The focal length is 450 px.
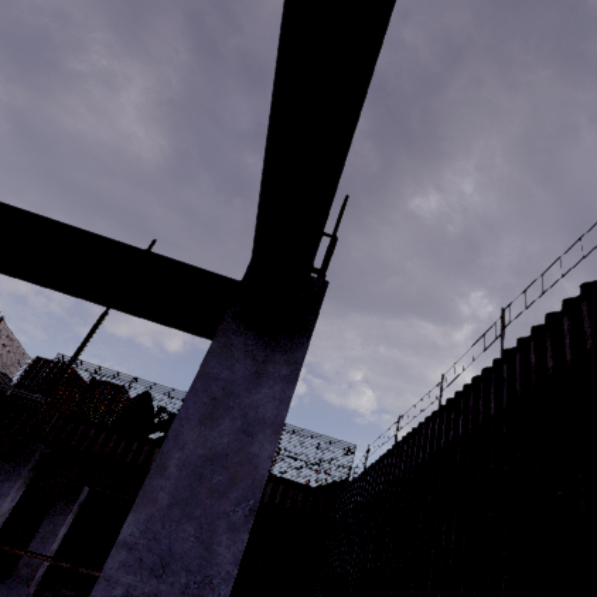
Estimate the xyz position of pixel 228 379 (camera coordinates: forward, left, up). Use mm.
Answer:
(2940, 415, -494)

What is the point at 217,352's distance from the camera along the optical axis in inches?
119

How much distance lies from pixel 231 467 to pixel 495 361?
8.12 meters

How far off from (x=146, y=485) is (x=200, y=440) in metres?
0.33

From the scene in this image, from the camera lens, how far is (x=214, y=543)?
249 cm

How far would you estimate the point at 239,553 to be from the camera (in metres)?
2.48

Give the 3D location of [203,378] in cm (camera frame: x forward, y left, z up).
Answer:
(292, 56, -48)

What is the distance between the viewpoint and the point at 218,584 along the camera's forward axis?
2411mm

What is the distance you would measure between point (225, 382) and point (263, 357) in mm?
284

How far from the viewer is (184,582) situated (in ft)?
7.88

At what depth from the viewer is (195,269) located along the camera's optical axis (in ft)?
11.5

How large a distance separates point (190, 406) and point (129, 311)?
42.9 inches

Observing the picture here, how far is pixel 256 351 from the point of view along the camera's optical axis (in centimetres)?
306

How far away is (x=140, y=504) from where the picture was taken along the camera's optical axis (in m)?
2.55

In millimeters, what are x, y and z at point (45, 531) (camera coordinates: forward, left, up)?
(15550, 7464, -6943)

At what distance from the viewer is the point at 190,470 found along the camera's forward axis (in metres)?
2.66
